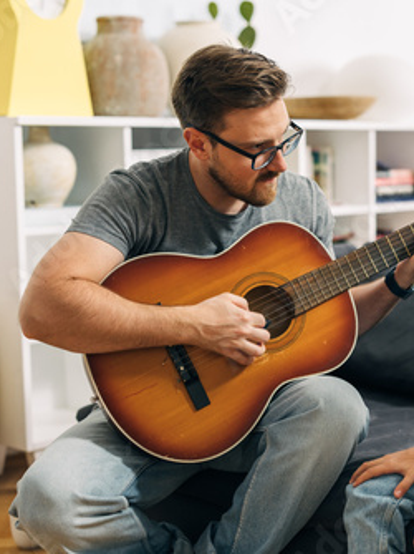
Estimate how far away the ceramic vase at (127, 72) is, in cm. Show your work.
Opposite edges: (127, 16), (127, 116)
True span ≈ 31.9 cm
Apparent span = 116 − 16 = 100 px
Focal length ≈ 930 px
Distance = focal length × true span / apparent span = 930 × 31.9 / 100 = 296.7 cm
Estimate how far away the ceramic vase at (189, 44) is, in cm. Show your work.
Opposite edges: (170, 83), (236, 41)
True span ≈ 26.5 cm
Apparent span = √((236 − 170)² + (83 − 41)²) = 78 px
Distance = focal length × true span / apparent span = 930 × 26.5 / 78 = 316.0 cm
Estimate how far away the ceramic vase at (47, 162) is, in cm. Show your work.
Opposite edges: (46, 127), (46, 207)
True span ≈ 24.2 cm
Apparent span = 207 − 127 = 80 px
Distance = focal length × true span / apparent span = 930 × 24.2 / 80 = 281.3 cm
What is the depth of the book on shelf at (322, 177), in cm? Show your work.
Opposite edges: (326, 146), (329, 201)
True span ≈ 21.3 cm
Apparent span = √((329 − 326)² + (201 − 146)²) = 55 px
Distance = focal length × true span / apparent span = 930 × 21.3 / 55 = 360.2 cm
